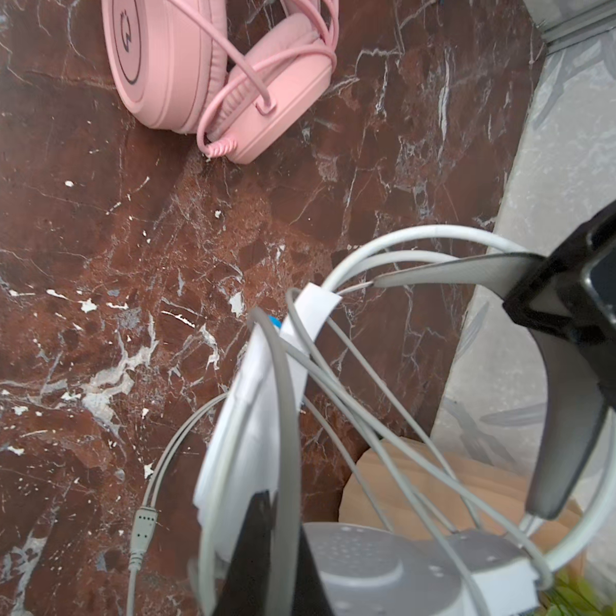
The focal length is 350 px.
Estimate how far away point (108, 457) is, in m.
0.28
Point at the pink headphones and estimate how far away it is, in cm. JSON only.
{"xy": [168, 45], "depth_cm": 18.7}
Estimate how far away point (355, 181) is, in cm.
38.5
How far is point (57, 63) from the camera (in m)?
0.24
